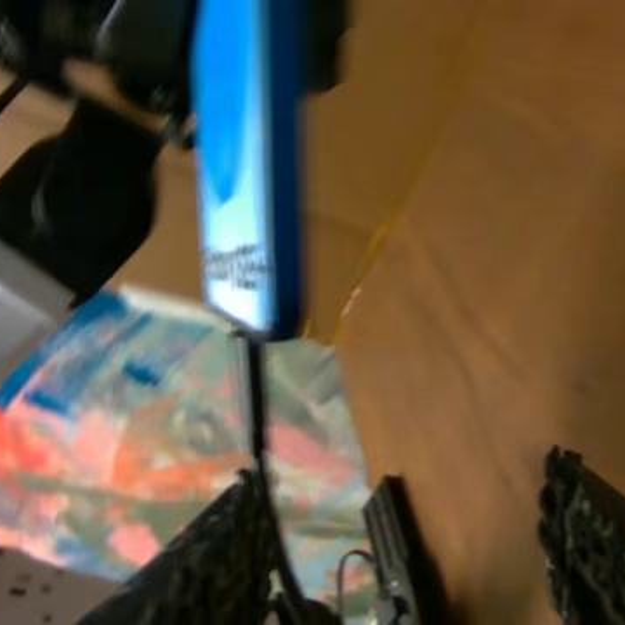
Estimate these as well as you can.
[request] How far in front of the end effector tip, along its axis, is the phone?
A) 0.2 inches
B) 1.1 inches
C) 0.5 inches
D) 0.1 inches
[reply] B
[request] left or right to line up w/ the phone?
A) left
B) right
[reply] A
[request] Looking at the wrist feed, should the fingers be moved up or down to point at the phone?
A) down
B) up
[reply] B
